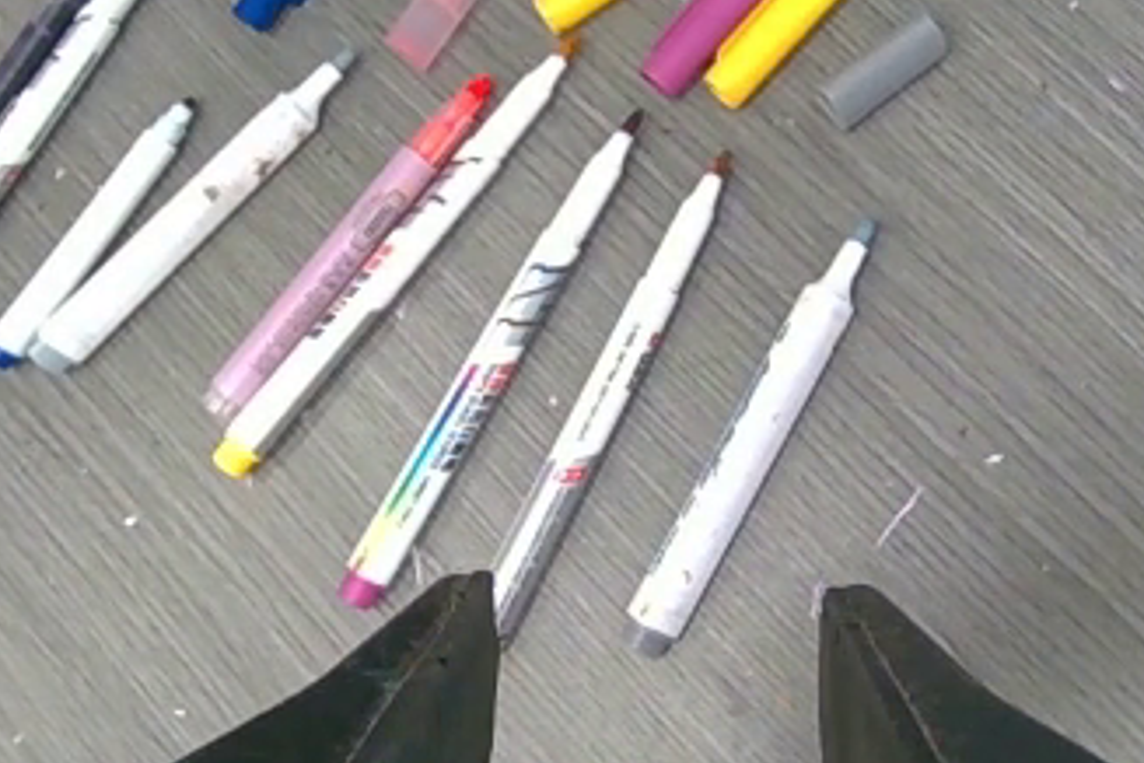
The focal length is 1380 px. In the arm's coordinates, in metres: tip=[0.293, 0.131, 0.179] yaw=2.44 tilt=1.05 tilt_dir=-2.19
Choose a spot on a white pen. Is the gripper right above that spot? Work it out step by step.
White pen: pixel (697, 544)
Spot straight below the gripper: (767, 646)
Offset right in the image ≈ -0.015 m
Offset up in the image ≈ 0.023 m
Image right, in the arm's axes = (cos(yaw), sin(yaw)) = (cos(2.44), sin(2.44)) = (-0.764, 0.645)
Image up, in the arm's axes = (-sin(yaw), cos(yaw)) = (-0.645, -0.764)
Move = offset right × image right + offset up × image up = -0.015 × (-0.764, 0.645) + 0.023 × (-0.645, -0.764) = (-0.003, -0.027) m
Goal = tip + move = (0.293, 0.131) + (-0.003, -0.027) = (0.290, 0.104) m
Distance to move = √((-0.003)² + (-0.027)²) = 0.027 m
Lined up (within 0.02 m)? 0.027 ≥ 0.02, so no
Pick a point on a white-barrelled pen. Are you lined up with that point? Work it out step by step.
White-barrelled pen: pixel (152, 152)
Spot straight below the gripper: (767, 646)
Offset right in the image ≈ -0.155 m
Offset up in the image ≈ 0.124 m
Image right, in the arm's axes = (cos(yaw), sin(yaw)) = (cos(2.44), sin(2.44)) = (-0.764, 0.645)
Image up, in the arm's axes = (-sin(yaw), cos(yaw)) = (-0.645, -0.764)
Move = offset right × image right + offset up × image up = -0.155 × (-0.764, 0.645) + 0.124 × (-0.645, -0.764) = (0.038, -0.195) m
Goal = tip + move = (0.293, 0.131) + (0.038, -0.195) = (0.331, -0.064) m
Distance to move = √(0.038² + (-0.195)²) = 0.199 m
Lined up (within 0.02 m)? 0.199 ≥ 0.02, so no
